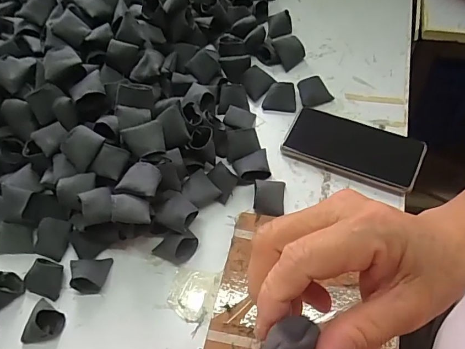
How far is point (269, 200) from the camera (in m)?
0.45
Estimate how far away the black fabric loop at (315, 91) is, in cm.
52.9
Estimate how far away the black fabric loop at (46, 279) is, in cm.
43.0
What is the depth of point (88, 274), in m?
0.41
